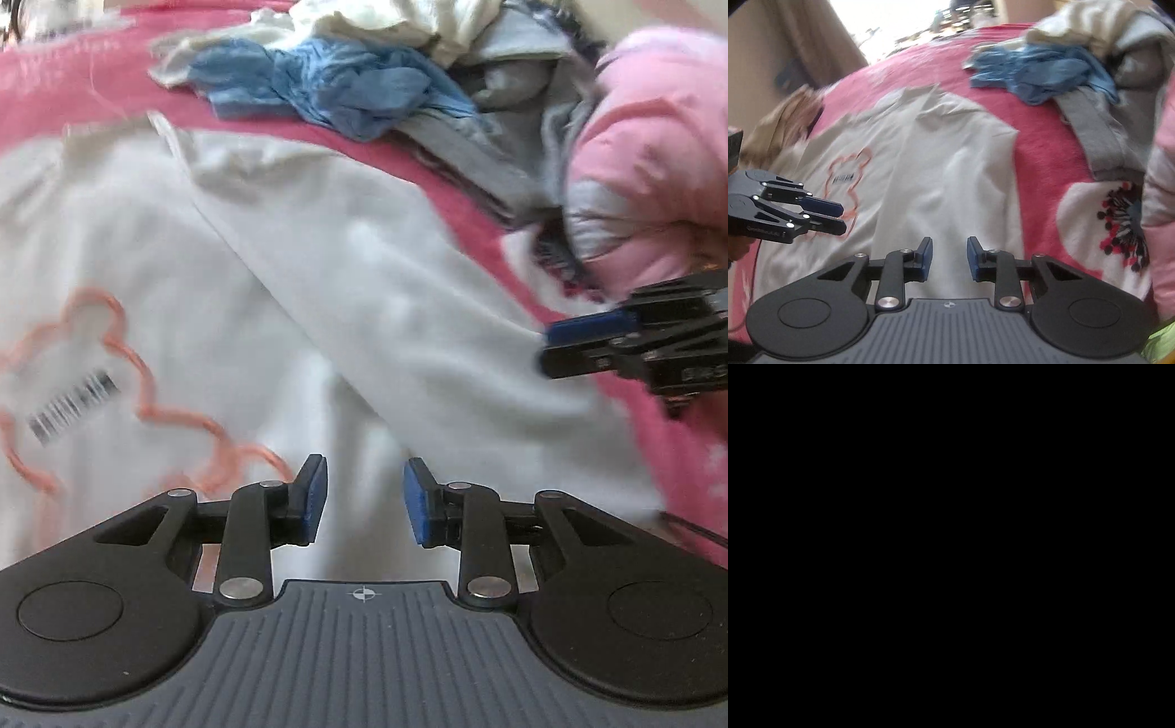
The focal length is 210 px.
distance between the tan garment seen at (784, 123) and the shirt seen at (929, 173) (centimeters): 54
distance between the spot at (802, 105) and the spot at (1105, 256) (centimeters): 79
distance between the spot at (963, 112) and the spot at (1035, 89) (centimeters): 12
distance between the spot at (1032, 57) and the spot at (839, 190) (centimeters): 39
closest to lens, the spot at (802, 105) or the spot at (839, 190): spot at (839, 190)
